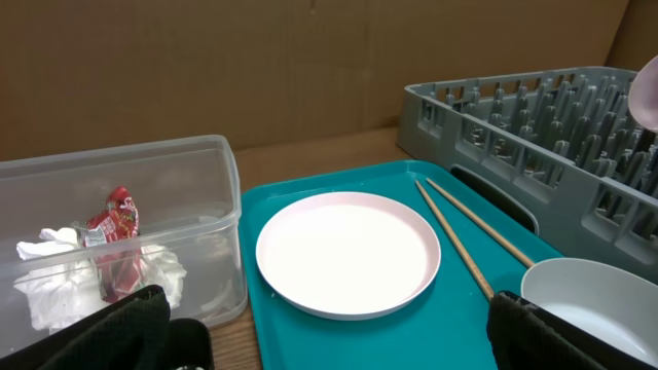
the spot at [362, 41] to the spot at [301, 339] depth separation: 12.5 inches
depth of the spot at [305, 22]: 21.4 inches
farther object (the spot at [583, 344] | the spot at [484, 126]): the spot at [484, 126]
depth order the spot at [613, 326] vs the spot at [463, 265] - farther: the spot at [463, 265]
